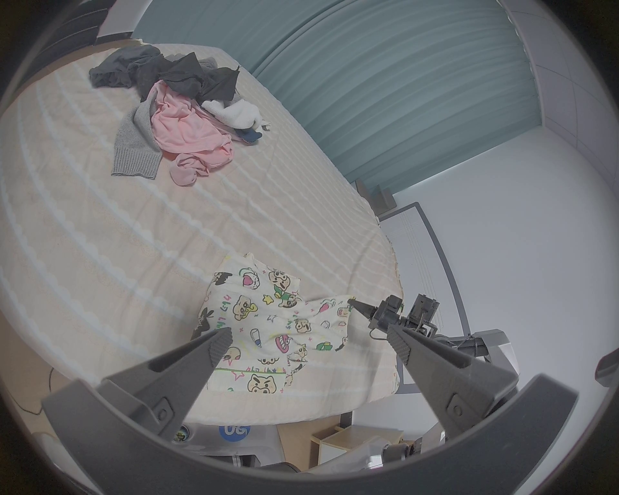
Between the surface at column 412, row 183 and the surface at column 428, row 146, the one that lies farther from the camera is the surface at column 412, row 183.
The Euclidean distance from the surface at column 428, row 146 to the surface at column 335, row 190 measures 46.2 inches.
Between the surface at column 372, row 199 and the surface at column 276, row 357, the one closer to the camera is the surface at column 276, row 357.
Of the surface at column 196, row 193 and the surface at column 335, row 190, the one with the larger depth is the surface at column 335, row 190.
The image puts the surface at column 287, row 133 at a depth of 30.9 inches.
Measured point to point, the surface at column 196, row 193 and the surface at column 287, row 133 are 27.7 inches apart.
